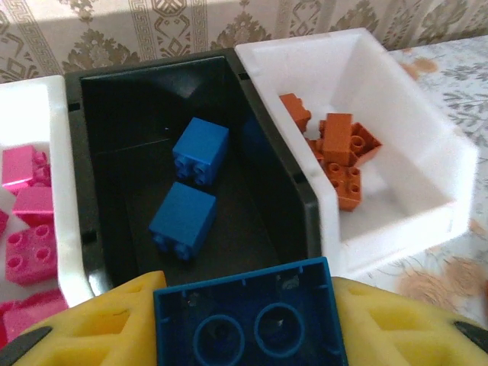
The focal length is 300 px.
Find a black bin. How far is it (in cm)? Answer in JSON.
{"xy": [131, 112], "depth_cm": 22.7}
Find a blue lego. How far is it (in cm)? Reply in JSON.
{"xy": [273, 316], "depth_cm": 7.7}
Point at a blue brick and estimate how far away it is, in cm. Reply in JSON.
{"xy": [200, 149], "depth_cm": 22.7}
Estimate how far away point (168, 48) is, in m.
0.294
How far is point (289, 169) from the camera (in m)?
0.171
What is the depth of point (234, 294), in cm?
7.8
